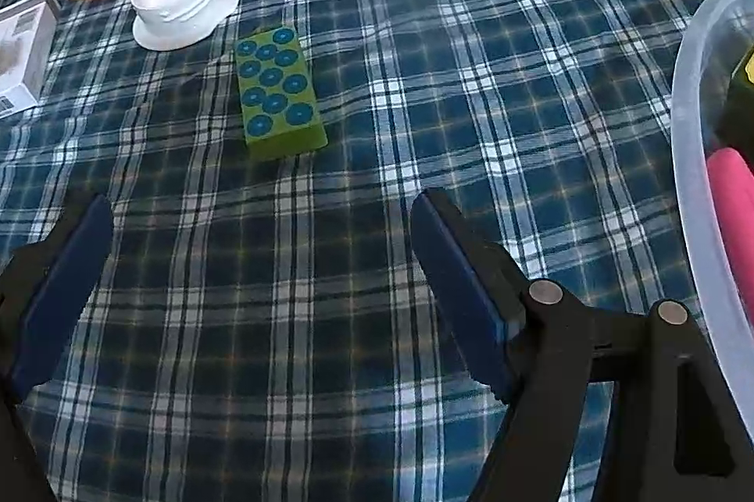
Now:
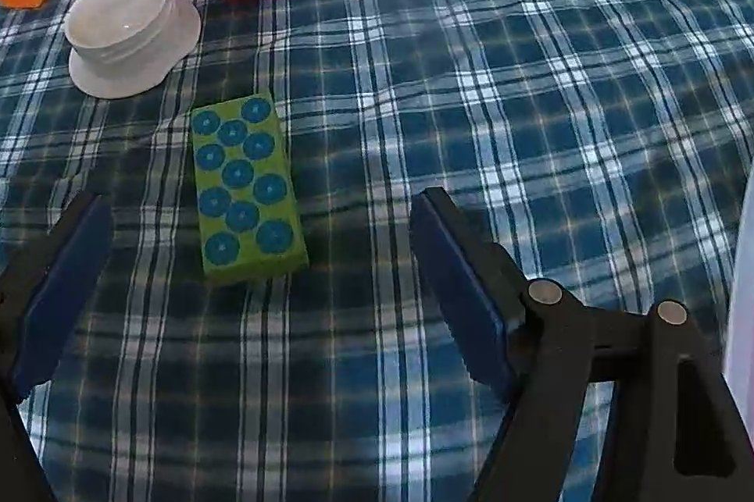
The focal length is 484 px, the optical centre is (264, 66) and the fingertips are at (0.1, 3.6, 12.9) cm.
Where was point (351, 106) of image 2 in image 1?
[357, 35]
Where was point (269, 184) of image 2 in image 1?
[294, 80]
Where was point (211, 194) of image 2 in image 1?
[251, 92]
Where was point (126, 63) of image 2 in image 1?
[181, 20]
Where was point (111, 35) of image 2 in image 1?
out of view
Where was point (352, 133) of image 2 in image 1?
[358, 52]
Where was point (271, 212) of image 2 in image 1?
[296, 98]
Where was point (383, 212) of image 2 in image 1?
[383, 101]
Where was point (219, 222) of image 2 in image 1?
[257, 109]
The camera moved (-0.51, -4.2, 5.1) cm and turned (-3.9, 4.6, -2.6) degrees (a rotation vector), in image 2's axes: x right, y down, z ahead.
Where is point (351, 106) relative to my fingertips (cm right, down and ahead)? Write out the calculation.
Same point in image 1: (357, 35)
Lens distortion: small
With the camera's turn undone = (357, 35) rotated by (3.9, -4.6, 2.6) degrees = (320, 6)
Shift in y = 6 - 106 = -100 px
Pixels from centre = 6 - 66 = -60 px
Depth = (focal length * move down - pixels from centre * move ahead) / shift = (484 * (-4.2) - (-60) * 5.1) / (-100) = (-2032.8 - (-306)) / (-100) = -1726.8 / (-100) = 17.3 cm
Right of the camera = (x - centre x) * depth / focal length = (351 - 264) * 17.3 / 484 = 3.1 cm
Down from the camera = (y - centre y) * depth / focal length = (106 - 66) * 17.3 / 484 = 1.4 cm
Offset = (right, down, depth) - fingertips = (3.1, 1.4, 17.3) - (0.1, 3.6, 12.9) = (3.0, -2.2, 4.4) cm
Between the fingers? no
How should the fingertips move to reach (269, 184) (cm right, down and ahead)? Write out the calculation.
Same point in image 1: (294, 80)
Lens distortion: small
With the camera's turn undone = (294, 80) rotated by (3.9, -4.6, 2.6) degrees = (255, 48)
Shift in y = 48 - 184 = -136 px
Pixels from centre = 48 - 66 = -18 px
Depth = (focal length * move down - pixels from centre * move ahead) / shift = (484 * (-4.2) - (-18) * 5.1) / (-136) = (-2032.8 - (-91.8)) / (-136) = -1941 / (-136) = 14.3 cm
Right of the camera = (x - centre x) * depth / focal length = (269 - 264) * 14.3 / 484 = 0.1 cm
Down from the camera = (y - centre y) * depth / focal length = (184 - 66) * 14.3 / 484 = 3.5 cm
Offset = (right, down, depth) - fingertips = (0.1, 3.5, 14.3) - (0.1, 3.6, 12.9) = (0.0, -0.1, 1.4) cm
Between the fingers? maybe
